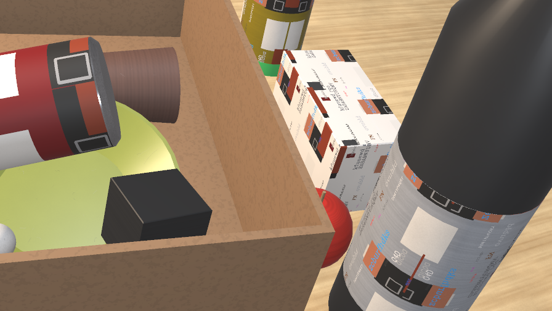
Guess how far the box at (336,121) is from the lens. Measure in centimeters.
Roughly 49.6 cm from the viewpoint.
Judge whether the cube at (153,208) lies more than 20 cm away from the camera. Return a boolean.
True
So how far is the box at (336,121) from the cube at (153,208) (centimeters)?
Straight line: 17.6 cm.
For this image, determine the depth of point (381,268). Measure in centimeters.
38.6 cm from the camera.
